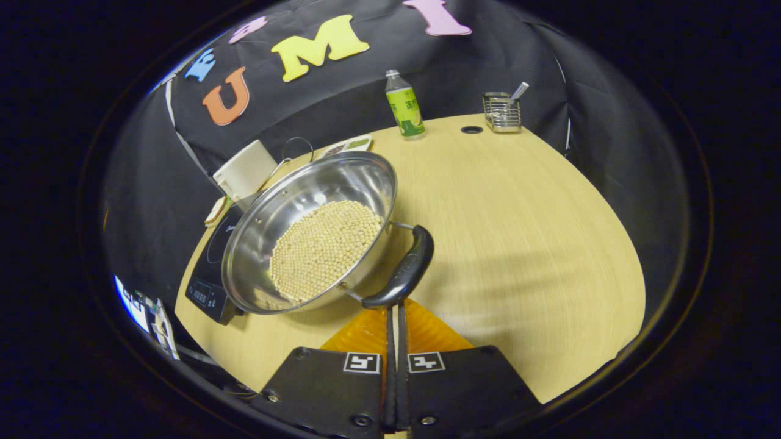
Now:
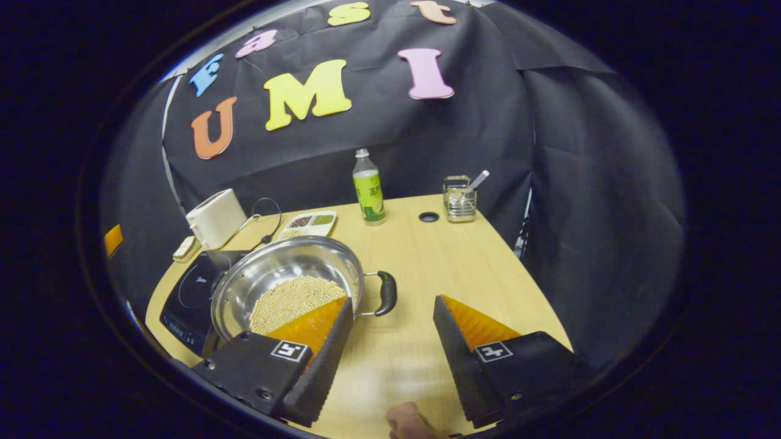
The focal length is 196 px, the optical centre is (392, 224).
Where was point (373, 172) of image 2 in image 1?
[406, 88]
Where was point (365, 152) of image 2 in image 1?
[395, 71]
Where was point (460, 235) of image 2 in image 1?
[509, 143]
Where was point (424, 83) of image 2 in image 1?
[439, 24]
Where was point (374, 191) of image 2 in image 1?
[411, 104]
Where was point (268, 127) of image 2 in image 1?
[286, 79]
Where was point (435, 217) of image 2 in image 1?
[479, 129]
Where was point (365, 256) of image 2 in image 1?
[407, 168]
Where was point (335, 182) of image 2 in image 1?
[367, 113]
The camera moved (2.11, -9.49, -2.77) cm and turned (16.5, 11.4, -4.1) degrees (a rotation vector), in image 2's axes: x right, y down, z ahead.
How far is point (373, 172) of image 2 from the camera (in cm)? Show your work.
Match in image 1: (406, 88)
Lens distortion: too large to triangulate
Depth ≈ 44.5 cm
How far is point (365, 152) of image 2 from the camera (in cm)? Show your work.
Match in image 1: (395, 71)
Lens distortion: too large to triangulate
Depth ≈ 43.5 cm
